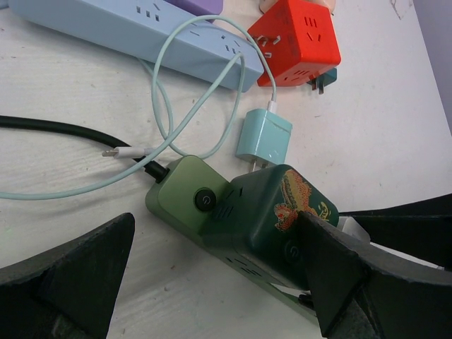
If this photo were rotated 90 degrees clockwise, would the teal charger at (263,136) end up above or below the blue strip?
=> below
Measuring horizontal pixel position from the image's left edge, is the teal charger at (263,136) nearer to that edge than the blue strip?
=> no
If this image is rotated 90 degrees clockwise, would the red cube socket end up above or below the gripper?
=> below
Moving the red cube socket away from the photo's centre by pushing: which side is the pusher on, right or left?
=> left
